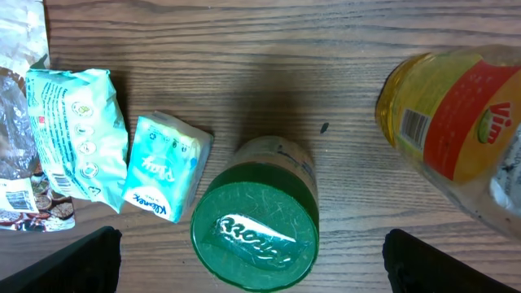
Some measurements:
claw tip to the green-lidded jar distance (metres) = 0.03
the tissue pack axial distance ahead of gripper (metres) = 0.10
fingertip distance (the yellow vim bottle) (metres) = 0.08
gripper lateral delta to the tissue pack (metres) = left: 0.07
